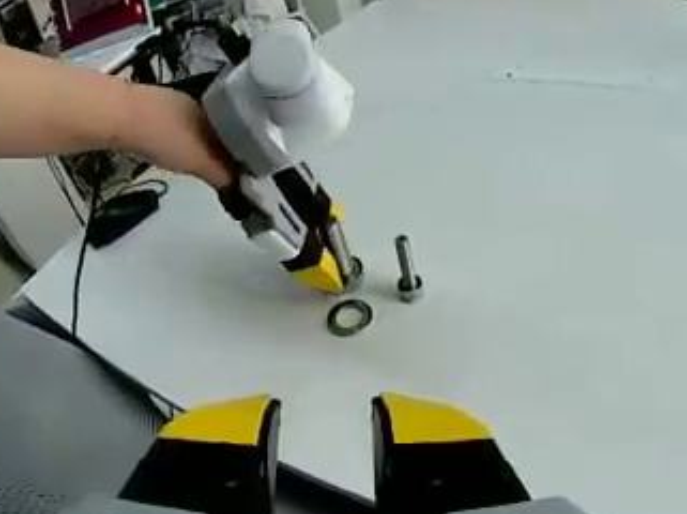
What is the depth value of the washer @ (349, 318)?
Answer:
0.357 m
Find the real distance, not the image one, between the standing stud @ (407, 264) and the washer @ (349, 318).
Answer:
0.065 m
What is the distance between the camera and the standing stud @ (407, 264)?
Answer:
0.332 m
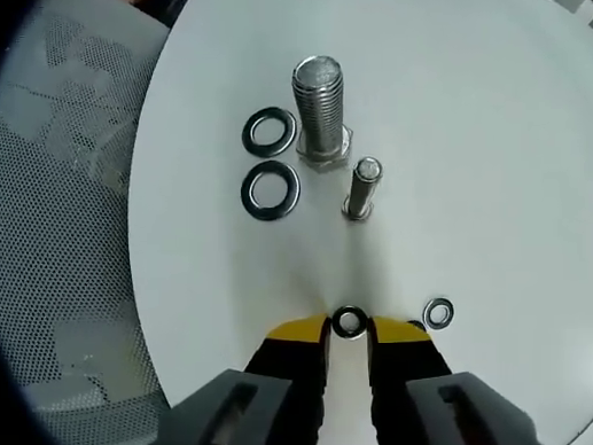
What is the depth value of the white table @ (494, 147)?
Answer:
0.118 m
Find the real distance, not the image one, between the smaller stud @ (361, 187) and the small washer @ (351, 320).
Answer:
0.077 m
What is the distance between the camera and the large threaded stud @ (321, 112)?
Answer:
0.086 m
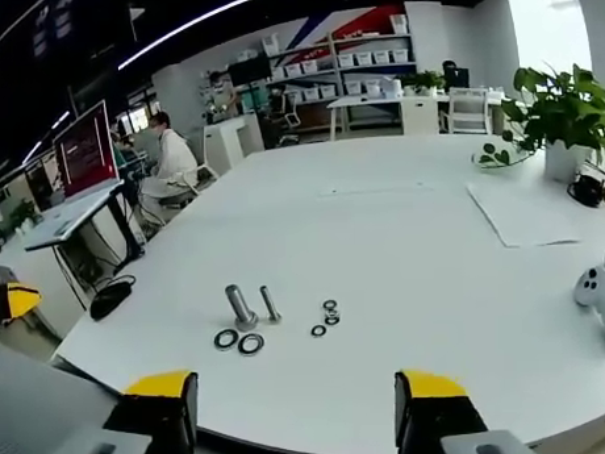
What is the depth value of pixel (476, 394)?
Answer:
0.204 m
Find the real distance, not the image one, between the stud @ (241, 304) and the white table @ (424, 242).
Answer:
0.316 m
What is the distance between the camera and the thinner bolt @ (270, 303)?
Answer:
0.352 m
